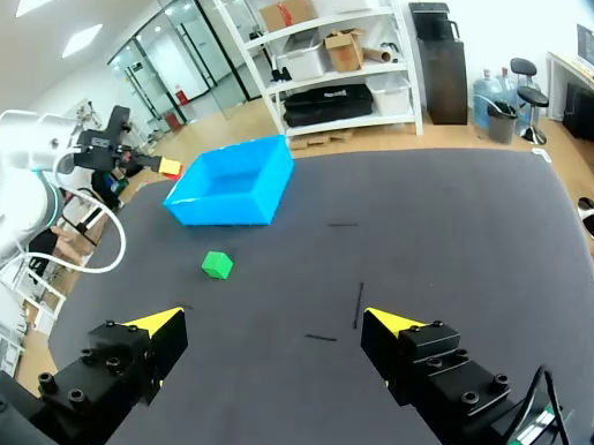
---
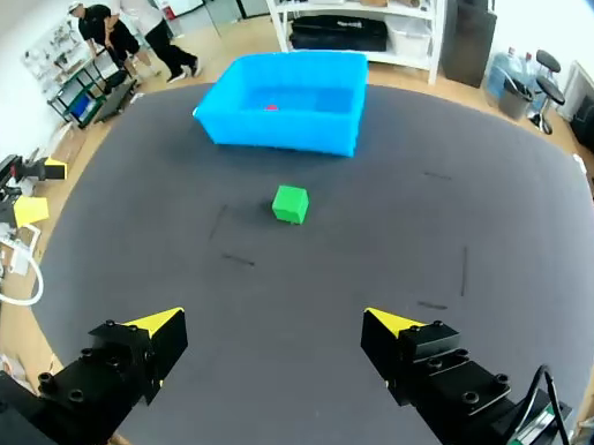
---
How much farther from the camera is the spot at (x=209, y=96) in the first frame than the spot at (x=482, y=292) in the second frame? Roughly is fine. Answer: 3.3 m.
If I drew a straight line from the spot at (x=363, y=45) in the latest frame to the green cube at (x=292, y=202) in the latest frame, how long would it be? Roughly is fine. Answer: Approximately 1.7 m.
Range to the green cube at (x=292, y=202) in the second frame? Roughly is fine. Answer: Approximately 0.3 m.
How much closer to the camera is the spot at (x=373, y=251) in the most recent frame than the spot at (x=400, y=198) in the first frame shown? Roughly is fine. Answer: 0.1 m.
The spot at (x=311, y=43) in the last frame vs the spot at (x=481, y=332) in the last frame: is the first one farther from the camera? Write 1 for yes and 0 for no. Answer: 1
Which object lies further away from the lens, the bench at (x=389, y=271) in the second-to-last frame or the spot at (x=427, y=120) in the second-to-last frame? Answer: The spot at (x=427, y=120) in the second-to-last frame.
